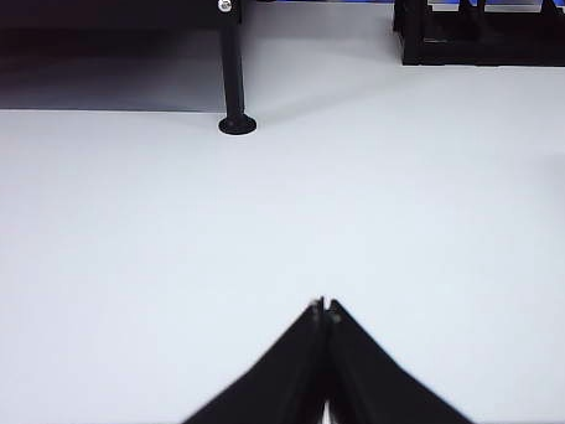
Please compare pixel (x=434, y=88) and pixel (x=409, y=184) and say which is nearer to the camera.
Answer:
pixel (x=409, y=184)
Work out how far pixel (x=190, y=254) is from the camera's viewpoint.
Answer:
roughly 320 millimetres
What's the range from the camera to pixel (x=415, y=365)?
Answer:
roughly 251 millimetres
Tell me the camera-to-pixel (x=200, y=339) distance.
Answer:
roughly 270 millimetres
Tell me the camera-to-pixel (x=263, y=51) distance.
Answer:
roughly 580 millimetres
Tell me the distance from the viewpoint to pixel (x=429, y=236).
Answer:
roughly 325 millimetres
